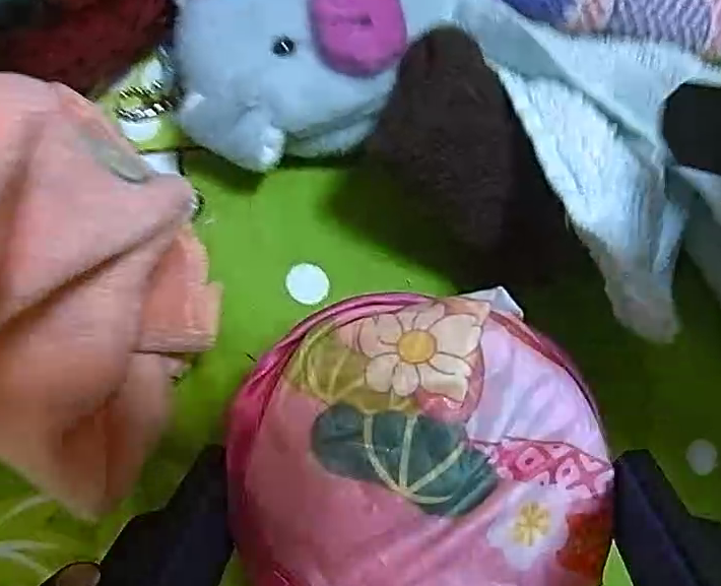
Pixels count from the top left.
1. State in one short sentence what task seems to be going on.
The gripper seems to be picking up or putting down a pink floral item among cloths and a plush toy.
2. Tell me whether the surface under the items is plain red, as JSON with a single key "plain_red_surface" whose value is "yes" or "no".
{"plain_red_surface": "no"}
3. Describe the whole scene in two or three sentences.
A shiny pink item with a floral print sits between two dark gripper jaws, above a green surface with white dots. An orange-pink cloth lies to the left, and a pale plush toy with a bright pink snout lies at the top. A light blue cloth and a dark brown fuzzy item are near the toy.
4. Which one's further back, the point at (616, 268) or the point at (204, 421)? Return JSON.
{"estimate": "point at (204, 421)"}
5. what is distance of the point at (274, 348) to the camera
Measure in mm. Return JSON.
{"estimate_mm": 114}
6. What's the camera depth reading for the pink pouch near (421, 481) (mm)? Return JSON.
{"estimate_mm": 98}
